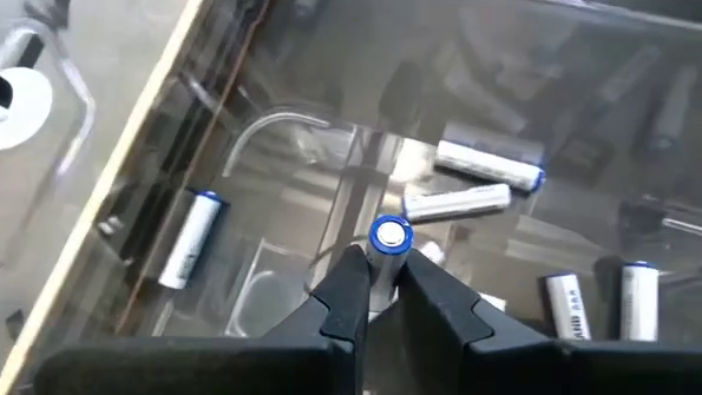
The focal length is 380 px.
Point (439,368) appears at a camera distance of 72mm.
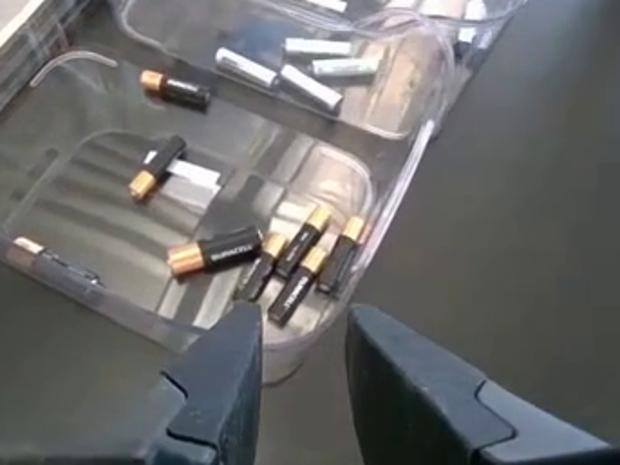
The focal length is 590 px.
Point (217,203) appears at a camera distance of 330mm.
